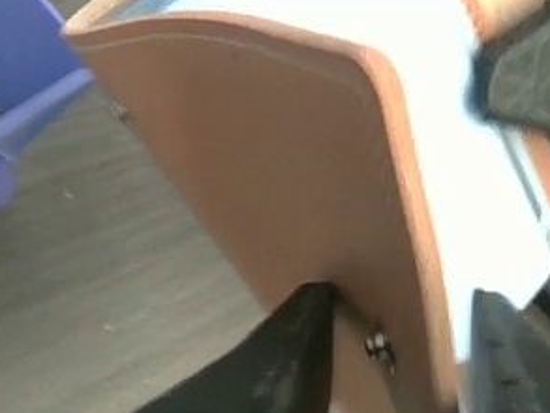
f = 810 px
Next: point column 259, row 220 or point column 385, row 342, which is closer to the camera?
Closer: point column 385, row 342

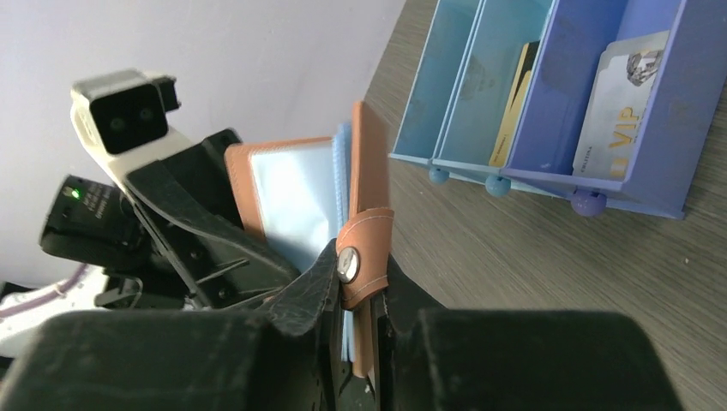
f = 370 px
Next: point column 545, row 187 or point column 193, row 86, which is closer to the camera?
Closer: point column 545, row 187

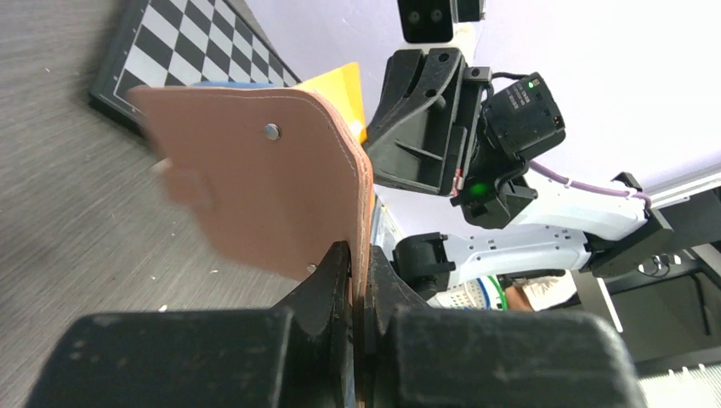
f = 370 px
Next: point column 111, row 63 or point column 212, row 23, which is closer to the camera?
Closer: point column 111, row 63

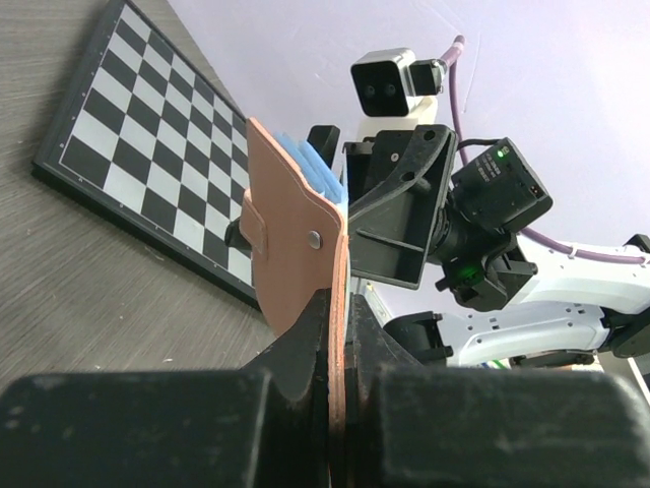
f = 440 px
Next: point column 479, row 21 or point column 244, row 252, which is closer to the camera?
Closer: point column 244, row 252

